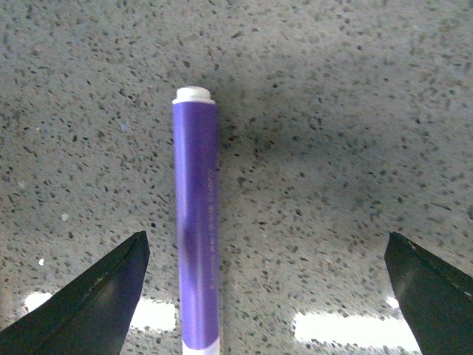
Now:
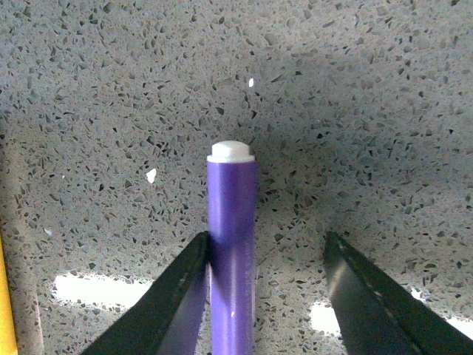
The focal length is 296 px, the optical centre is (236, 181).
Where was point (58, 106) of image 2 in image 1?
[33, 61]
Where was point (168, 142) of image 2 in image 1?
[139, 94]
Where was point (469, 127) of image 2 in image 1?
[401, 76]
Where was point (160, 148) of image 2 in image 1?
[132, 99]
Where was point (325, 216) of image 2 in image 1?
[283, 159]
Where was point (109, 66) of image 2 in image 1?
[84, 24]
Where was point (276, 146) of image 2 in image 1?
[236, 95]
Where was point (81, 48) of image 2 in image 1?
[57, 6]
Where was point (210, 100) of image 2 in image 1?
[177, 55]
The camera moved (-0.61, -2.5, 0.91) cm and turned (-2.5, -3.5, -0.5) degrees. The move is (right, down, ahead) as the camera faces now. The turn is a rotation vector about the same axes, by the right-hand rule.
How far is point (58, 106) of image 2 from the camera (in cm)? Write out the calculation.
Same point in image 1: (33, 61)
Lens distortion: small
Corrected for the turn = (33, 61) rotated by (2.5, 3.5, 0.5) degrees = (56, 49)
Shift in y = 49 − 106 = -57 px
Pixels from centre = 49 − 181 = -132 px
Depth = (focal length × move down − pixels from centre × move ahead) ÷ shift = (296 × (-2.5) − (-132) × 0.91) ÷ (-57) = (-740 − (-120.12)) ÷ (-57) = -619.88 ÷ (-57) = 10.9 cm
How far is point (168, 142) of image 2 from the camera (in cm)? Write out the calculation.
Same point in image 1: (139, 94)
Lens distortion: small
Corrected for the turn = (139, 94) rotated by (2.5, 3.5, 0.5) degrees = (158, 81)
Shift in y = 81 − 142 = -61 px
Pixels from centre = 81 − 181 = -100 px
Depth = (focal length × move down − pixels from centre × move ahead) ÷ shift = (296 × (-2.5) − (-100) × 0.91) ÷ (-61) = (-740 − (-91)) ÷ (-61) = -649 ÷ (-61) = 10.6 cm
